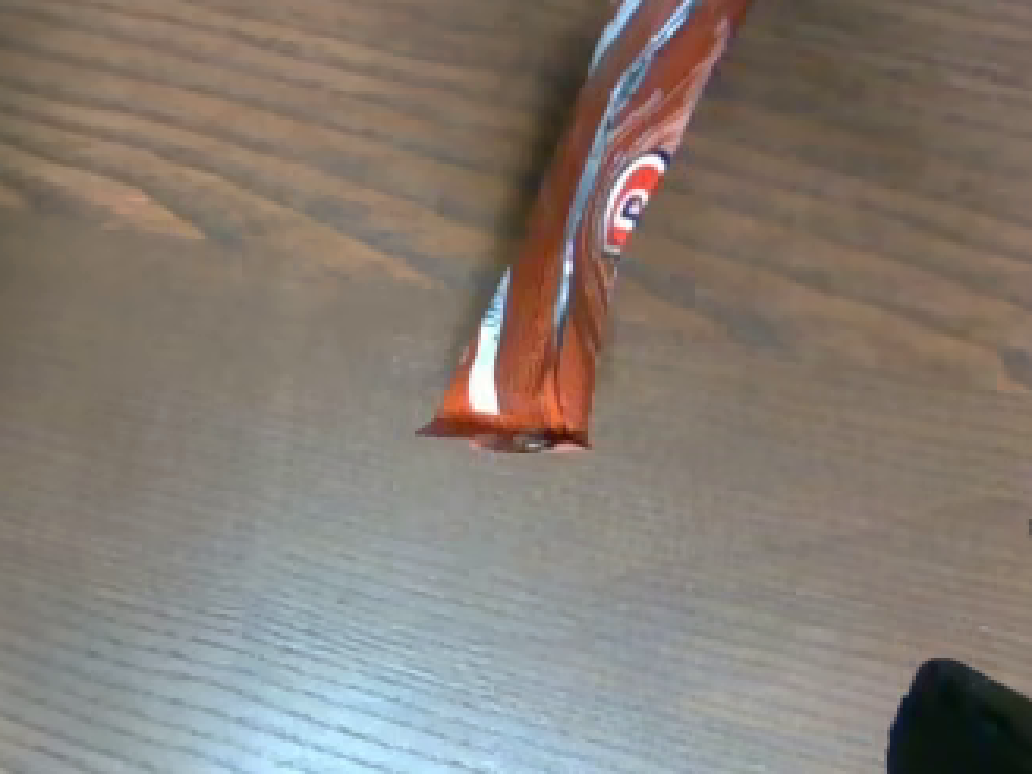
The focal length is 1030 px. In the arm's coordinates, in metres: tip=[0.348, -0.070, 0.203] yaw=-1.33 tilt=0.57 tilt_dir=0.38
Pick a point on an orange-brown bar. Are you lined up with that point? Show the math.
Orange-brown bar: at (514, 401)
Spot straight below the gripper: (459, 547)
Offset right in the image ≈ 0.016 m
Offset up in the image ≈ 0.041 m
Image right, in the arm's axes = (cos(yaw), sin(yaw)) = (cos(-1.33), sin(-1.33)) = (0.238, -0.971)
Image up, in the arm's axes = (-sin(yaw), cos(yaw)) = (0.971, 0.238)
Move = offset right · image right + offset up · image up = 0.016 · (0.238, -0.971) + 0.041 · (0.971, 0.238) = (0.044, -0.006) m
Target = tip + move = (0.348, -0.070) + (0.044, -0.006) = (0.392, -0.076) m
Distance to move = √(0.044² + (-0.006)²) = 0.044 m
Lined up (within 0.02 m)? 0.044 ≥ 0.02, so no
